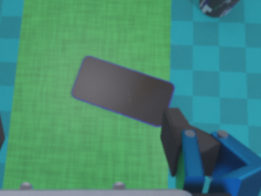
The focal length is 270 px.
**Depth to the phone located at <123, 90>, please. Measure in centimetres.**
45.2 cm

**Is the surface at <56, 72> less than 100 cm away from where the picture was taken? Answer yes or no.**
Yes

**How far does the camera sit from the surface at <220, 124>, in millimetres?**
465 mm

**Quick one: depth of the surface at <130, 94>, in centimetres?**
45.2 cm

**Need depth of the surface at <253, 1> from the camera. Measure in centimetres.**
48.7 cm

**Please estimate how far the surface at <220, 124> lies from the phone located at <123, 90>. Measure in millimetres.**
164 mm

